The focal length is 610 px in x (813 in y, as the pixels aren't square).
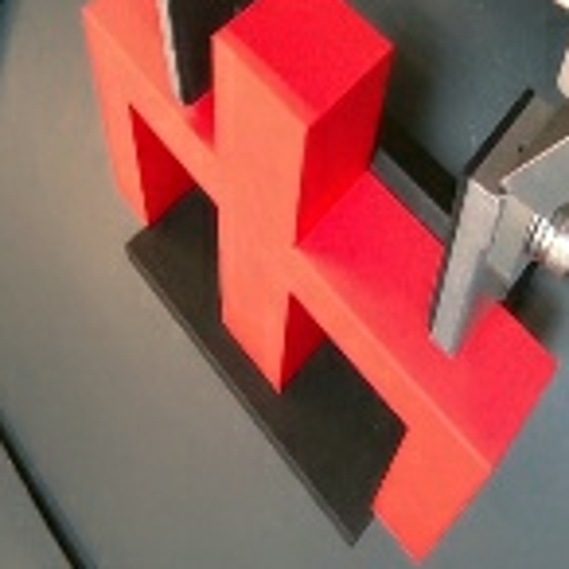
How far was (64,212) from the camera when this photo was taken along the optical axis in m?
0.31

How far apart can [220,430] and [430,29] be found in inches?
5.94

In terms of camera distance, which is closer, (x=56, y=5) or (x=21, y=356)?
(x=56, y=5)

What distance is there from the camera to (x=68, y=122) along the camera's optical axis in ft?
0.99

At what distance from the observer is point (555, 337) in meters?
0.20

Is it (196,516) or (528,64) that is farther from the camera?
(196,516)

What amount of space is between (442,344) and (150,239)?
0.13 metres

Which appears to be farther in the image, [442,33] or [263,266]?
[442,33]

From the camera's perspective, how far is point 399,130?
0.21 m

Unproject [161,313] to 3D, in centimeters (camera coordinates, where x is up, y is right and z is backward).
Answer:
(-1.0, -5.7, -28.0)

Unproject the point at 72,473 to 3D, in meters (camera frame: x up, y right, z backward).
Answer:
(-0.076, -0.113, -0.321)

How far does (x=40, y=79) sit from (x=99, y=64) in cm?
12.5

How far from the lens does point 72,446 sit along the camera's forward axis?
12.58 inches

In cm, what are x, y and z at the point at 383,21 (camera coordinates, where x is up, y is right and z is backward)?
(7.0, 3.5, -21.7)

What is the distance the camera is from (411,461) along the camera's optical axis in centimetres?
16.6

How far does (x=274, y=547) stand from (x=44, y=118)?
195 mm

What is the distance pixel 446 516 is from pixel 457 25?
121mm

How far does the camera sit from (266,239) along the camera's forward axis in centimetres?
16.9

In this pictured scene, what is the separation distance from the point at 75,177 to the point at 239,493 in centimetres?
14.2

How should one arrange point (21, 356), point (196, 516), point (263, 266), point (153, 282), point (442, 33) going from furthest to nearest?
point (21, 356), point (196, 516), point (153, 282), point (442, 33), point (263, 266)

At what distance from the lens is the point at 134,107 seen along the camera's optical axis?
0.641ft

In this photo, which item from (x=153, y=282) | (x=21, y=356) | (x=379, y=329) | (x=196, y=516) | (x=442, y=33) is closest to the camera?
(x=379, y=329)

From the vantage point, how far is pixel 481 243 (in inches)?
4.59
